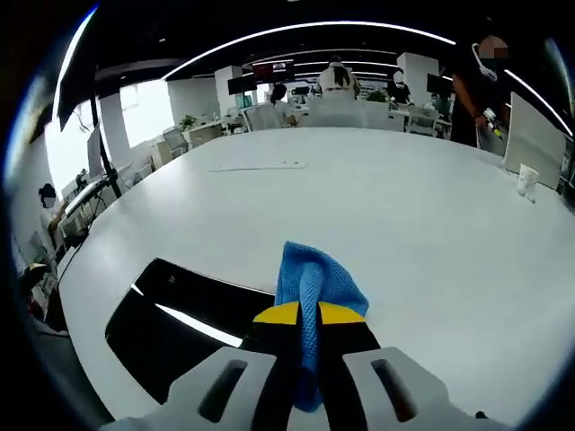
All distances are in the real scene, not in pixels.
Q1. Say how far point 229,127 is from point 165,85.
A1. ~292 centimeters.

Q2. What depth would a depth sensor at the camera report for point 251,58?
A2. ~454 centimeters.

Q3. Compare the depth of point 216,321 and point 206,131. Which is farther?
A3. Point 206,131.

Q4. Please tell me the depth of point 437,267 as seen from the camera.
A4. ~17 centimeters.

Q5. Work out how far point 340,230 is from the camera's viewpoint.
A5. ~24 centimeters.

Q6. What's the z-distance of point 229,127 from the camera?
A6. ~383 centimeters.

